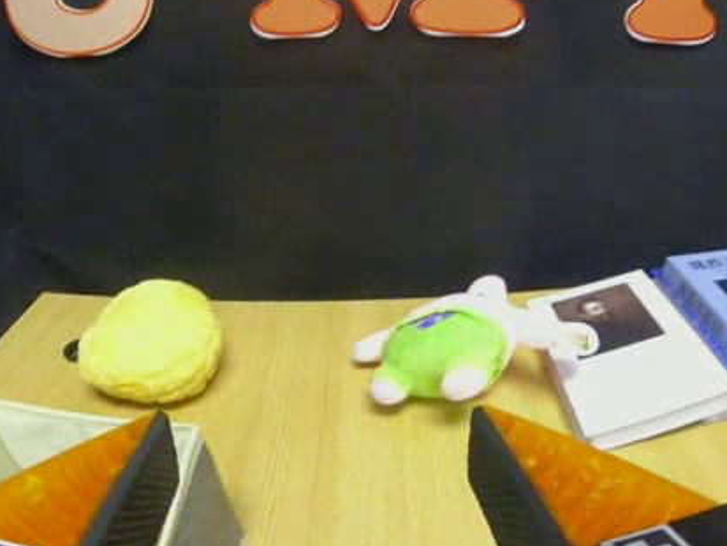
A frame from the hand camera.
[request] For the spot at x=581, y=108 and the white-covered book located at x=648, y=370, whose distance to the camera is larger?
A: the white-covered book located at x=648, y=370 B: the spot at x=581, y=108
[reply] B: the spot at x=581, y=108
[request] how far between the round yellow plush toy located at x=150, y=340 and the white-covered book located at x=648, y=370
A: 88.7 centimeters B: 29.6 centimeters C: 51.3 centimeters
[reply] C: 51.3 centimeters
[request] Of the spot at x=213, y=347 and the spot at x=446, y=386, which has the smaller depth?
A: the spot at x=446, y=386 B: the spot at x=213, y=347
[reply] A: the spot at x=446, y=386
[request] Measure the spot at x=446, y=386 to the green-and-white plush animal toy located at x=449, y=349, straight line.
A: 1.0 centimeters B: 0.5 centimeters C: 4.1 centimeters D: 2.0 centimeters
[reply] C: 4.1 centimeters
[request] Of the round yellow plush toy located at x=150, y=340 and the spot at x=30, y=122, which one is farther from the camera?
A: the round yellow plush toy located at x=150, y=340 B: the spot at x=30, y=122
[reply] B: the spot at x=30, y=122
